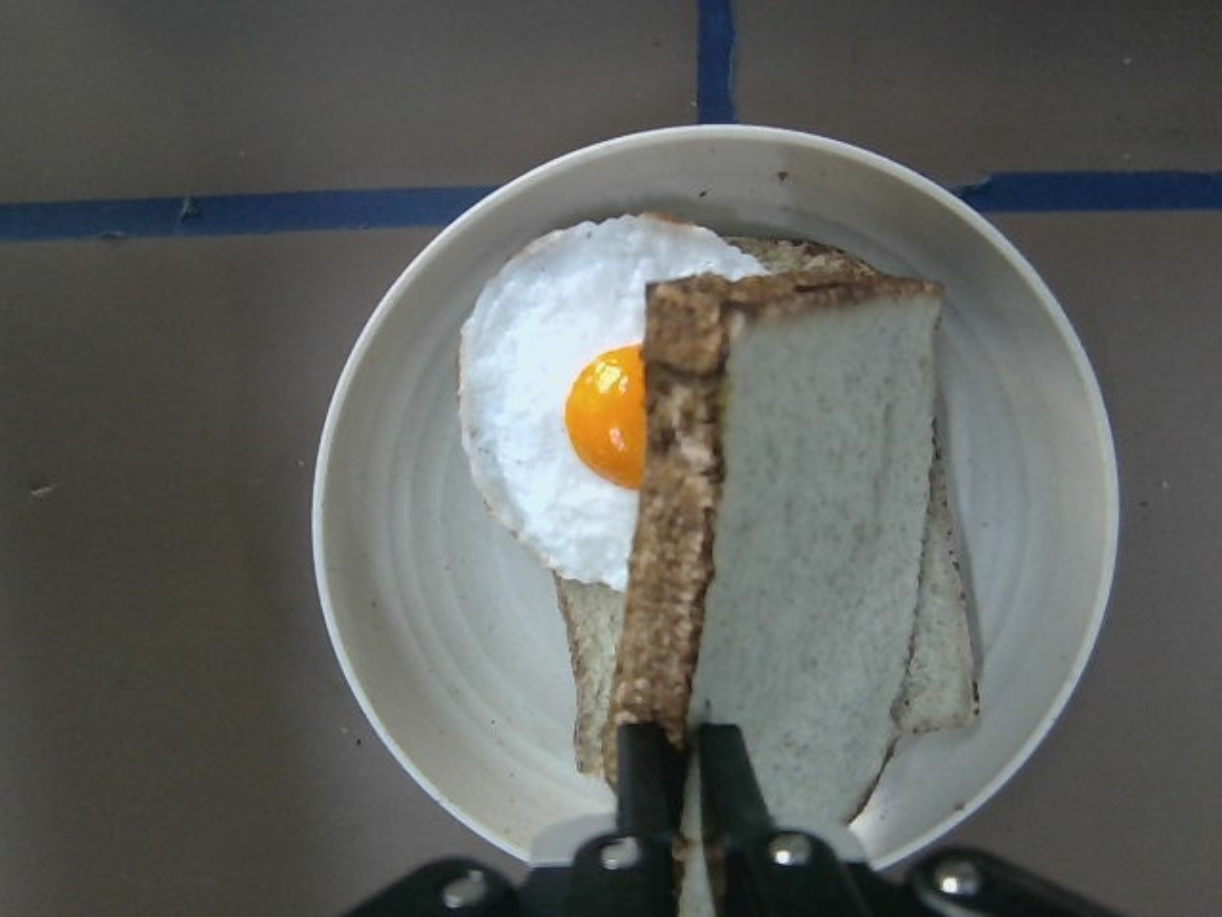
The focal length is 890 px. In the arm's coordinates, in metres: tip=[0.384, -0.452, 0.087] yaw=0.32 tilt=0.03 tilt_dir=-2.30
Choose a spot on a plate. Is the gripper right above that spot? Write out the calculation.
Plate: at (440, 606)
Where the gripper would land: (665, 620)
Gap right in the picture ≈ -0.061 m
Gap up in the picture ≈ 0.009 m
Picture right, in the arm's axes = (cos(yaw), sin(yaw)) = (cos(0.32), sin(0.32)) = (0.949, 0.315)
Picture up, in the arm's axes = (-sin(yaw), cos(yaw)) = (-0.315, 0.949)
Move = gap right · picture right + gap up · picture up = -0.061 · (0.949, 0.315) + 0.009 · (-0.315, 0.949) = (-0.061, -0.011) m
New position = tip + move = (0.384, -0.452) + (-0.061, -0.011) = (0.323, -0.463) m
Length of the move = √((-0.061)² + (-0.011)²) = 0.062 m
Lined up (within 0.02 m)? 0.062 ≥ 0.02, so no
